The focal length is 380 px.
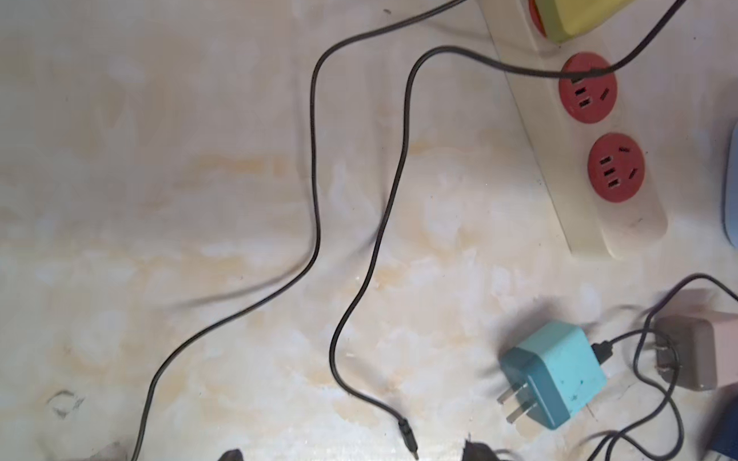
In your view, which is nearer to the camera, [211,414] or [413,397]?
[211,414]

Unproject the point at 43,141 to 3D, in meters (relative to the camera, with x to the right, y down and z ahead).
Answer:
(-0.158, -0.040, 0.181)

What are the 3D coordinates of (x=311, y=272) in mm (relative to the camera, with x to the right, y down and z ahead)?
(-32, 22, 210)

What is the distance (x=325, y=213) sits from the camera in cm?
21.4

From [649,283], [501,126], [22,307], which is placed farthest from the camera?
[649,283]

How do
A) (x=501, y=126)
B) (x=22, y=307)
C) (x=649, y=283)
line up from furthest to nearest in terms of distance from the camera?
(x=649, y=283) → (x=501, y=126) → (x=22, y=307)

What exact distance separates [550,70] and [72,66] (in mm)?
247

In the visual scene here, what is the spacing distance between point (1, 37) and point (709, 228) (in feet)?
1.425

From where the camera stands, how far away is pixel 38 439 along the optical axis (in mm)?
171

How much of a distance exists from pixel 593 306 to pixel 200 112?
262 mm

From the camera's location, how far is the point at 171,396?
187 mm

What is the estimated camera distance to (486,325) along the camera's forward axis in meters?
0.235

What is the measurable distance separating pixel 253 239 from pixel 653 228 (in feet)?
0.757

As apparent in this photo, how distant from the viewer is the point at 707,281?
0.918 feet

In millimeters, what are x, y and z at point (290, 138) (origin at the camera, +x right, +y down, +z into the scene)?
(-43, -47, 211)

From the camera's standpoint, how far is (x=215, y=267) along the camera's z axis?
0.197m

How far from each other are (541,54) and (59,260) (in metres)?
0.270

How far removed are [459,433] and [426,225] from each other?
0.119 meters

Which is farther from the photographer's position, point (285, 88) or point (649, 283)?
point (649, 283)

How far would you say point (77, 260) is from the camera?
181mm

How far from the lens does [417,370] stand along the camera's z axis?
8.74 inches

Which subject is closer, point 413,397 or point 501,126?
point 413,397

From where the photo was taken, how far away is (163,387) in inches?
7.34
